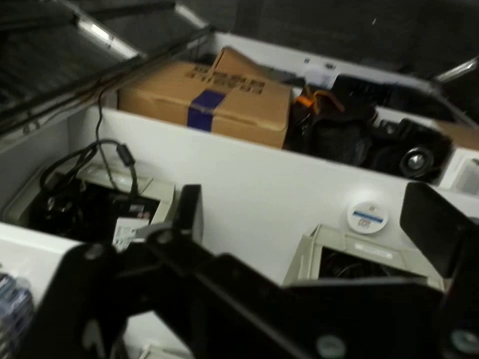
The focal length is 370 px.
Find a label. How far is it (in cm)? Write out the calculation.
Pixel: (370, 250)
Endpoints: (355, 245), (392, 256)
Size in pixels = √((392 - 355)² + (256 - 245)²) = 39 px
Actual size ≈ 5.9 cm
Distance from the camera = focal length × actual size / size in pixels = 370 × 5.9 / 39 = 56.0 cm
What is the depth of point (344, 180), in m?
0.600
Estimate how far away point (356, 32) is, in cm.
149.8
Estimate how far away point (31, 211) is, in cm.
51.8
